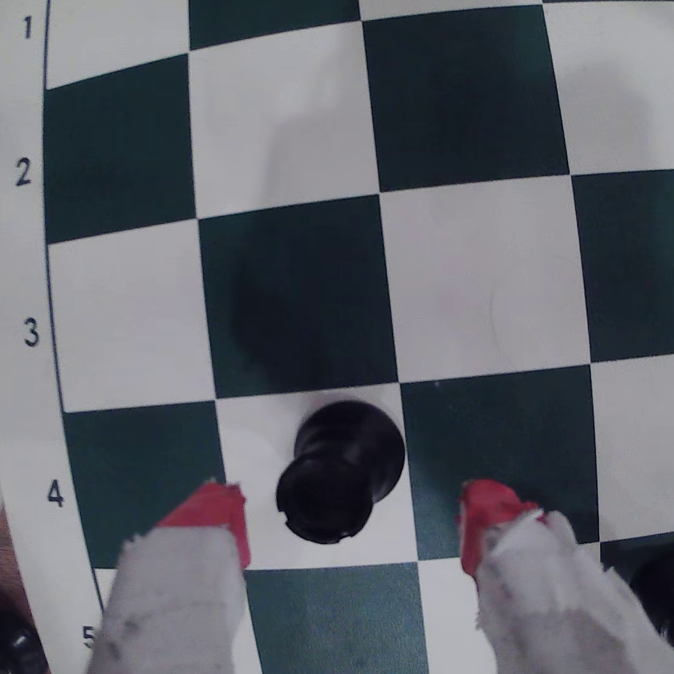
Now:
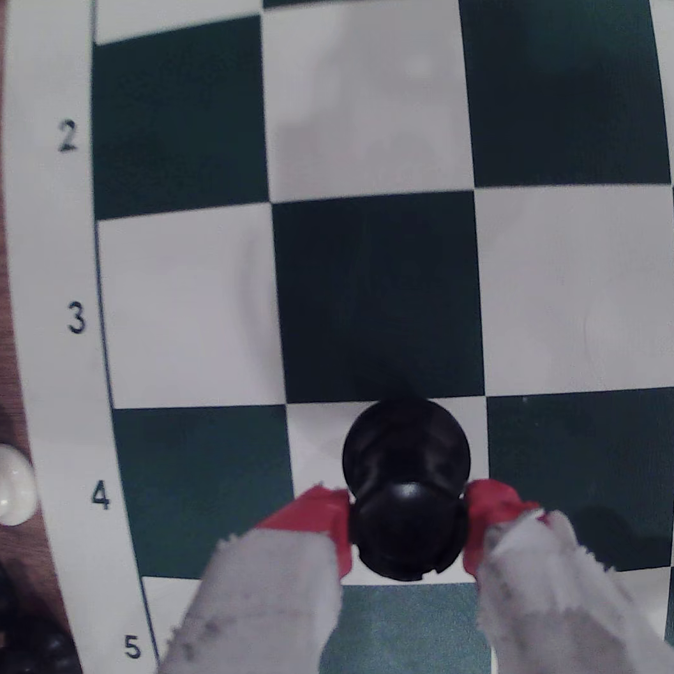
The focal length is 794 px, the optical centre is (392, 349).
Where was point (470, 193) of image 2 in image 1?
[376, 196]
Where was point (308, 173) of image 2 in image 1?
[230, 191]
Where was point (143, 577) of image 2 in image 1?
[95, 570]
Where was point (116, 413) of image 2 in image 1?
[66, 416]
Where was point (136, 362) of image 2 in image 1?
[85, 370]
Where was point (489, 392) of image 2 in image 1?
[402, 379]
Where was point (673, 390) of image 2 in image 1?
[585, 368]
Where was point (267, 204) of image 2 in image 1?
[194, 220]
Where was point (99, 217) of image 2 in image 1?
[49, 242]
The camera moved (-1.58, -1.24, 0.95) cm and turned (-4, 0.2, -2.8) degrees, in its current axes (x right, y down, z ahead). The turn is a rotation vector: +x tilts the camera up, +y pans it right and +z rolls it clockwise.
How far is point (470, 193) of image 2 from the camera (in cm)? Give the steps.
Same point in image 1: (376, 196)
Lens distortion: small
With the camera's turn undone = (376, 196) rotated by (4, -0.2, 2.8) degrees = (382, 137)
Disparity in x = 382 - 470 = -88 px
Pixels from centre = 382 - 392 = -10 px
Depth = (focal length × move right - pixels from centre × move ahead) / disparity = (794 × (-1.58) - (-10) × 0.95) / (-88) = (-1254.52 - (-9.5)) / (-88) = -1245.02 / (-88) = 14.1 cm
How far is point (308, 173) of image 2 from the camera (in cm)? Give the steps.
Same point in image 1: (230, 191)
Lens distortion: too large to triangulate
Depth by eye ≈ 14.1 cm
